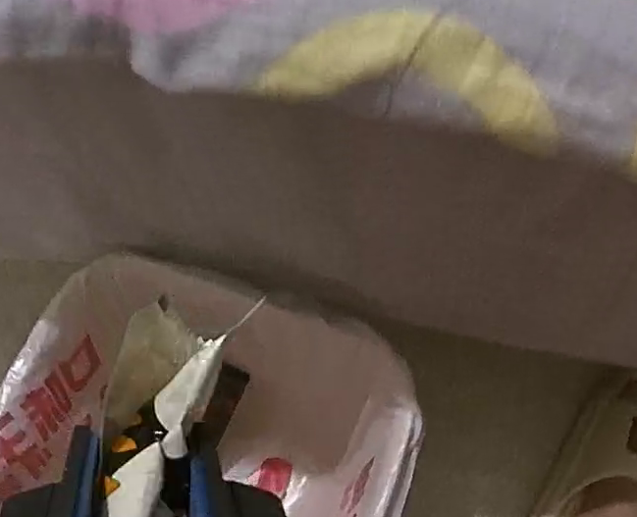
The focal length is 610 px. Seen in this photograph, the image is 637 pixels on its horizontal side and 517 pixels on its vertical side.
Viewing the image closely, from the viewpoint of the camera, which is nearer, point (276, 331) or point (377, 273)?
point (377, 273)

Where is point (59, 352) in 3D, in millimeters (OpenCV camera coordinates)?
(-155, 57, 337)

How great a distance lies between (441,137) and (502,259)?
3.87 inches

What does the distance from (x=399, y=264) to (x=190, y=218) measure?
102mm

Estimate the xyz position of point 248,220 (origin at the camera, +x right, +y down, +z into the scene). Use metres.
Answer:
(-0.031, -0.017, 0.272)

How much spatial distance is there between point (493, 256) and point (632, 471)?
327mm

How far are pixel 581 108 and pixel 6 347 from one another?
565 mm

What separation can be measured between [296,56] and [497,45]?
5.7 cm

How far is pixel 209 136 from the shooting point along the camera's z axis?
0.202 metres

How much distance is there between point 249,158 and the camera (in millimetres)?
212

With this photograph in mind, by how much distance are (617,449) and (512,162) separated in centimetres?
40.3

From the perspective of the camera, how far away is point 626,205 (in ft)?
0.616

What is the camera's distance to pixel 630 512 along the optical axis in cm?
42.2

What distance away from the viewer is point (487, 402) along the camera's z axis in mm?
551

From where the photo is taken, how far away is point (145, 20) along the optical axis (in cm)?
16.3

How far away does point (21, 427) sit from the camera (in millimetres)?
313

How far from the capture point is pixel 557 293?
28.3 centimetres

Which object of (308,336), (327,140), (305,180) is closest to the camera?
(327,140)

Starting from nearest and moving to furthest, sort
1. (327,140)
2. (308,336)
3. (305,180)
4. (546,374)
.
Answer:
1. (327,140)
2. (305,180)
3. (308,336)
4. (546,374)

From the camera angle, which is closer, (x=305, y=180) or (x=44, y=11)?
(x=44, y=11)

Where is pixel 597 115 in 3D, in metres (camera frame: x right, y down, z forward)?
(0.084, -0.041, 0.161)

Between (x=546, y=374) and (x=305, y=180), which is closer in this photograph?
(x=305, y=180)

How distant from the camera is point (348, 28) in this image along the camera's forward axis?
15.9 cm
